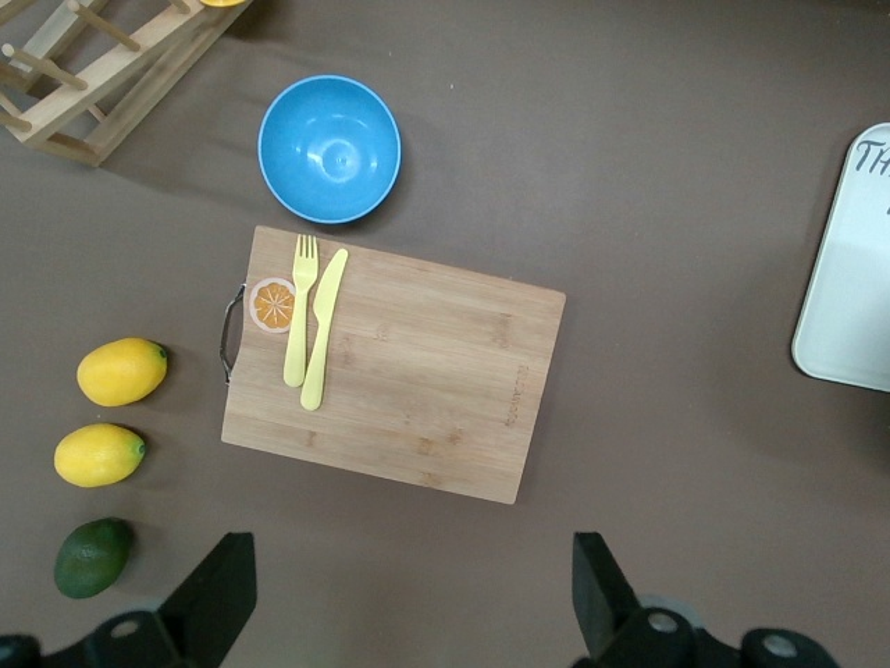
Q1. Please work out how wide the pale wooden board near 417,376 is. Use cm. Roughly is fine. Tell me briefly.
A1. The pale wooden board near 417,376 measures 32 centimeters across.

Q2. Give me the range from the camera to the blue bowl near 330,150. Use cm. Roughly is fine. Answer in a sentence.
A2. The distance between the lens and the blue bowl near 330,150 is 54 centimeters.

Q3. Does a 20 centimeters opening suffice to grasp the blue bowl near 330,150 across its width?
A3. Yes.

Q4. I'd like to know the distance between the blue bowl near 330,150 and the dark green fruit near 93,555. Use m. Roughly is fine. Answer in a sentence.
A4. A string stretched from the blue bowl near 330,150 to the dark green fruit near 93,555 would measure 0.49 meters.

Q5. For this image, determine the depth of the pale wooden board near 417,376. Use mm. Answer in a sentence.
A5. The distance between the lens and the pale wooden board near 417,376 is 570 millimeters.

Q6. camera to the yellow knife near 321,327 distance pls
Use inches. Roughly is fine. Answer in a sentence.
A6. The distance between the lens and the yellow knife near 321,327 is 22 inches.

